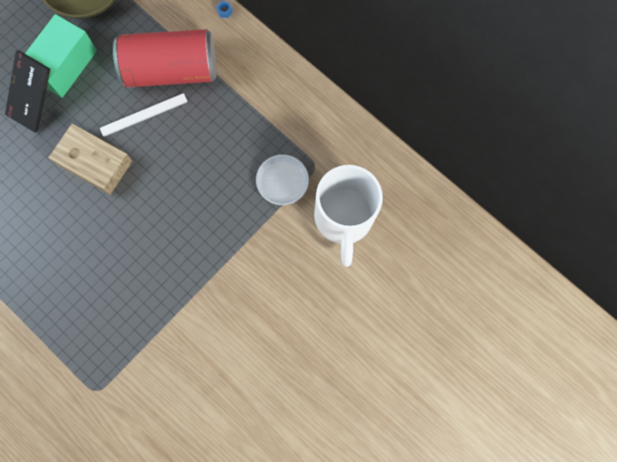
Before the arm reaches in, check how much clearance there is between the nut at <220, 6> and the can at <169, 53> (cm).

5 cm

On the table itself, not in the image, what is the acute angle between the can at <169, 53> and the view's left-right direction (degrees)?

5 deg

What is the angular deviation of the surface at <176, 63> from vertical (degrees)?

49 deg

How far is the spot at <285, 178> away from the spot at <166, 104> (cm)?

19 cm

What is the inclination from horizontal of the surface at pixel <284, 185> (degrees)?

0 deg

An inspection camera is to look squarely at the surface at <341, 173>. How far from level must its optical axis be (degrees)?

0 deg

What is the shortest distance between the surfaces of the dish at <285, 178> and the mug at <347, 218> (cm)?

2 cm

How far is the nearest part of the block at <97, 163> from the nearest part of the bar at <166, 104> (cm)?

1 cm

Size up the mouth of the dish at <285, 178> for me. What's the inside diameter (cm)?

6 cm

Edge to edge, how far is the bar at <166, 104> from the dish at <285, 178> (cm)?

14 cm

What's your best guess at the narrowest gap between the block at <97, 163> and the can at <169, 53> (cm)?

8 cm

